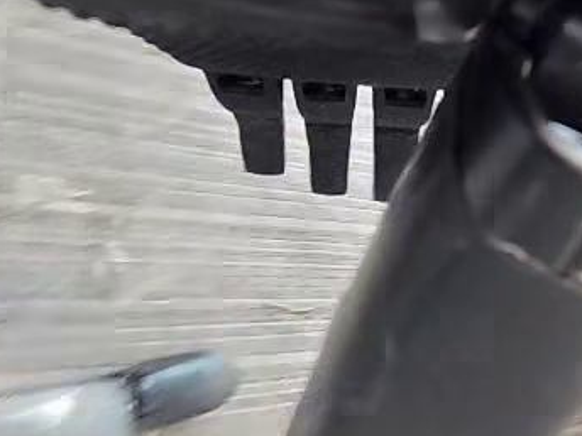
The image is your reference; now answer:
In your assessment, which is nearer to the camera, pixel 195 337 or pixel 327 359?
pixel 327 359

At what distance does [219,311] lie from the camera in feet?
2.247

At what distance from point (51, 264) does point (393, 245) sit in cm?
63.1

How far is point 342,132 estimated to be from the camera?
0.450 feet

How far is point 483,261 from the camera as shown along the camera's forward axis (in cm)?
6.3

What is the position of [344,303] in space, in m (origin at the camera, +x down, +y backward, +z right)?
(0.014, -0.088, 0.009)

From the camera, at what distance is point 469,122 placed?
2.39 inches

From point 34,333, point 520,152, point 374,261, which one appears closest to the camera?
point 520,152

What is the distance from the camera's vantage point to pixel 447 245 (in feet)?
0.216

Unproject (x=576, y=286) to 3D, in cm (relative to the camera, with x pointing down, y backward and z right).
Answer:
(0.8, -5.7, 3.4)

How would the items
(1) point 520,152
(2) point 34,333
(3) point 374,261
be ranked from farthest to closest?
(2) point 34,333, (3) point 374,261, (1) point 520,152

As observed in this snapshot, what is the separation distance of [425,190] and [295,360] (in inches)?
26.15

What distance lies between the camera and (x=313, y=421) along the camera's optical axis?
0.090 m

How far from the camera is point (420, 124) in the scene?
0.110 metres

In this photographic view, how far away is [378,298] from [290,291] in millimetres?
654

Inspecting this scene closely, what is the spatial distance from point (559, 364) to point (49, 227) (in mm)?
657

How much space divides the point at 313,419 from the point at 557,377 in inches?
1.64

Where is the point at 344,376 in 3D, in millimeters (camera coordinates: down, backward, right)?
(25, -83, 9)

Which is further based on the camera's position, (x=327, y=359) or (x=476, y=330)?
(x=327, y=359)

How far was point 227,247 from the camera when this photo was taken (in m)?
0.709

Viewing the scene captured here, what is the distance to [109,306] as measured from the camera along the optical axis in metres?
0.649

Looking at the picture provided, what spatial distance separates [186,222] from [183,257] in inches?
1.79

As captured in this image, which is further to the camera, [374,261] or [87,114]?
[87,114]
